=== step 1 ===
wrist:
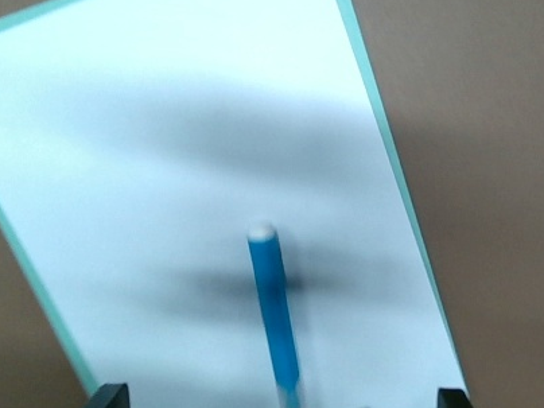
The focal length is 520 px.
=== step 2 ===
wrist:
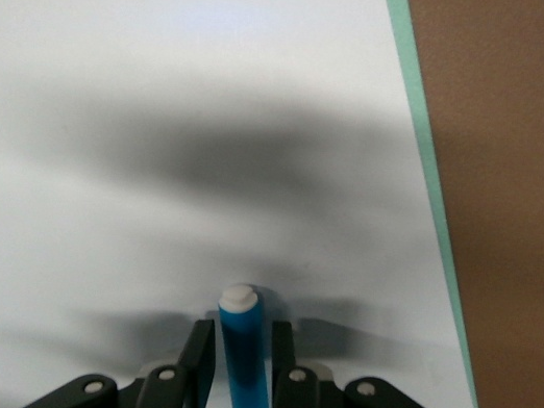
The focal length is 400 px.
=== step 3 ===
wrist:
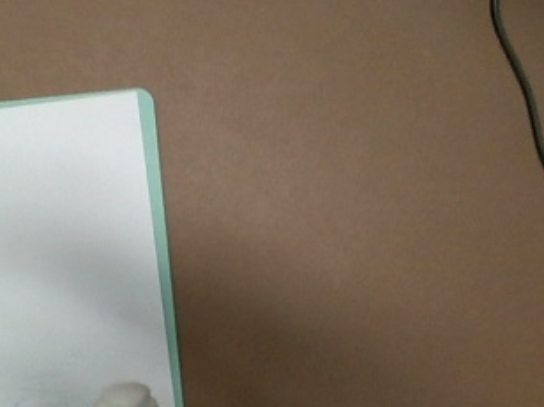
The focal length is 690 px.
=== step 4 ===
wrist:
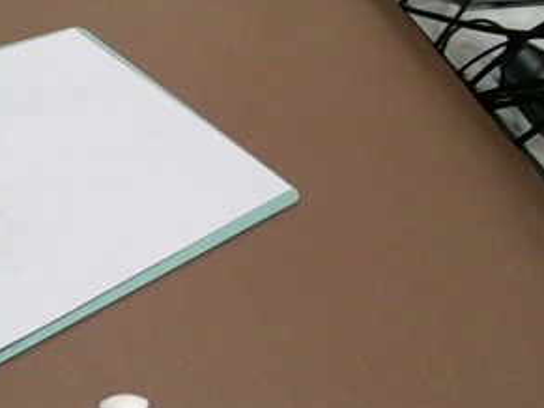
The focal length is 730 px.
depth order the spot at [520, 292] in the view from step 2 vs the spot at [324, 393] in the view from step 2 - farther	The spot at [520, 292] in the view from step 2.
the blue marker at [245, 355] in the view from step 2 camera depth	157mm.
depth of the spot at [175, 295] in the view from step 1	312mm.
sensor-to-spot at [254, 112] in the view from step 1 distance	286mm.
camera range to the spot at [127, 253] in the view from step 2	162mm.
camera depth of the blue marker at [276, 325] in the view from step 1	304mm.
